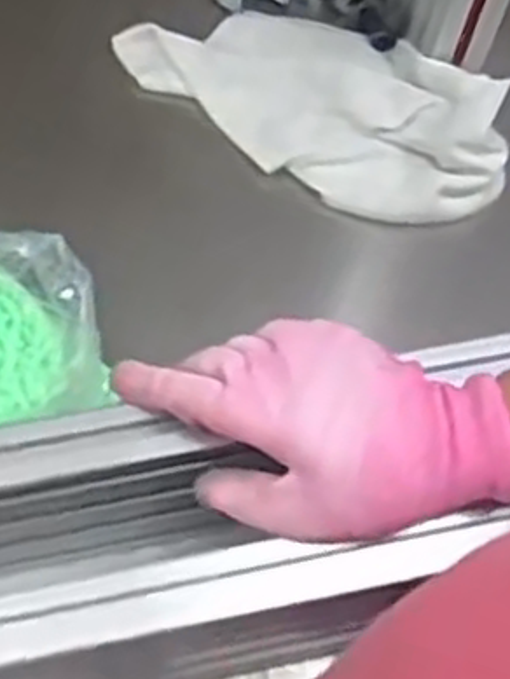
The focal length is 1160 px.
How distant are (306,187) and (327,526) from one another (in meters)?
0.310

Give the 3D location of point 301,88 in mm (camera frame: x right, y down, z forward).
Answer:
(30, -163, 757)

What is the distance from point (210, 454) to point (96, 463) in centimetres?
5.1

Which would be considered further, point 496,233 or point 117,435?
point 496,233

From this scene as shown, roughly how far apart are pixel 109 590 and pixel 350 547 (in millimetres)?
102

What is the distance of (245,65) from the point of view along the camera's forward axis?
779mm

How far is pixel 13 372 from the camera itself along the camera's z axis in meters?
0.581

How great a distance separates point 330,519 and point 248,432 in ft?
0.162

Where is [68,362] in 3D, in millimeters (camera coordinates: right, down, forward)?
(-93, 11, 576)

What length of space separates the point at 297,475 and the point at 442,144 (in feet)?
1.053

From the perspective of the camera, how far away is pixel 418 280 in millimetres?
910

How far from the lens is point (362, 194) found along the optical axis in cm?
73.9

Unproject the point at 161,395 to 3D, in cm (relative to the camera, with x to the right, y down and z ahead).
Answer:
(-4.1, 2.4, 50.5)

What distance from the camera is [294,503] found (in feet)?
1.592

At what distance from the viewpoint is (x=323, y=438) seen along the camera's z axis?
484 mm

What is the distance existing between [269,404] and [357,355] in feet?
0.158

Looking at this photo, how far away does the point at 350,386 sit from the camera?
1.627 ft

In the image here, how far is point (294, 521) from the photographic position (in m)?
0.487

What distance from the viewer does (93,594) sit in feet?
1.591
